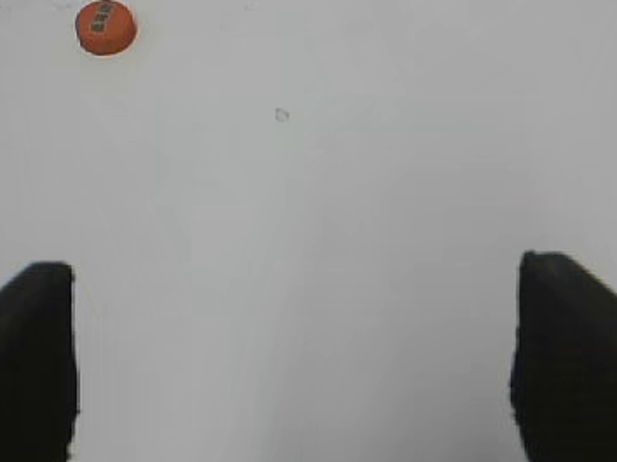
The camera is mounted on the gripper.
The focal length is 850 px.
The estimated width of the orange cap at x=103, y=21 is 2.8 cm.
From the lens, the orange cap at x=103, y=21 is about 43.0 cm away.
